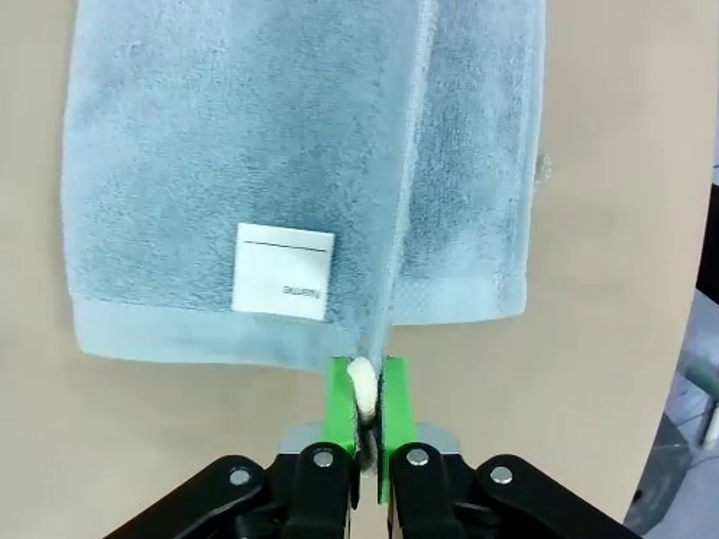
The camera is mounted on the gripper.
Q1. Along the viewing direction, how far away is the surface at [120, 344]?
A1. 190 millimetres

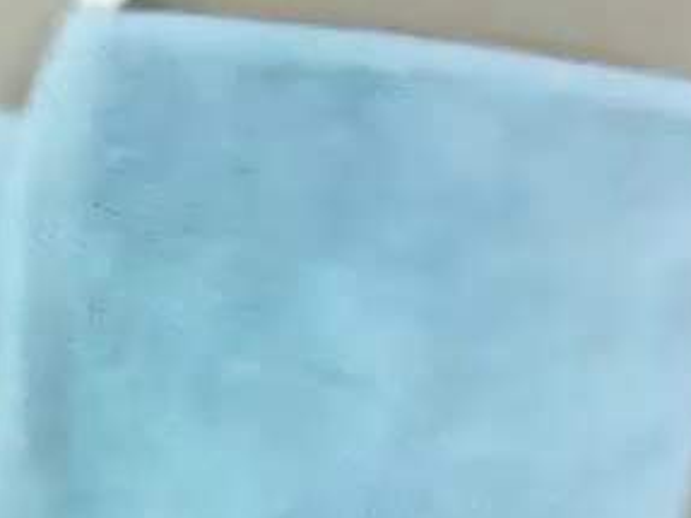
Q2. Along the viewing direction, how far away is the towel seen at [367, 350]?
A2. 218 millimetres

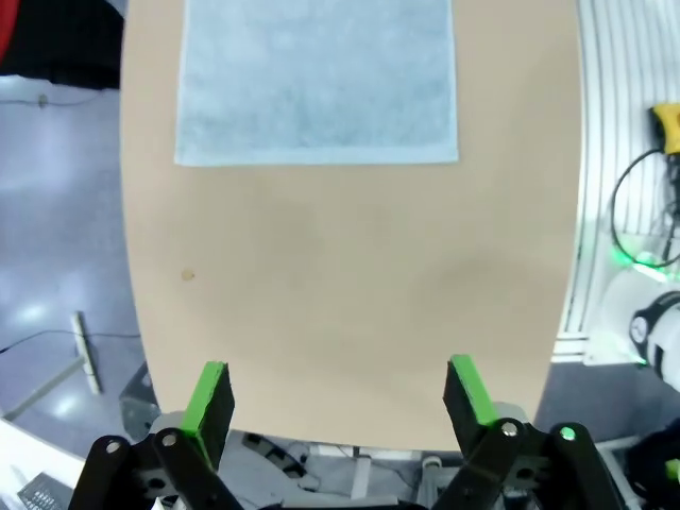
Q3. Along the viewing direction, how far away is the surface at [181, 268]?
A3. 498 millimetres

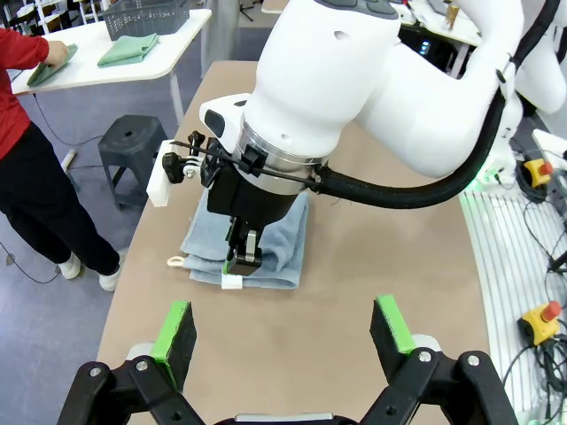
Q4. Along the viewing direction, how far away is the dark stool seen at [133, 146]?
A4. 1272 millimetres

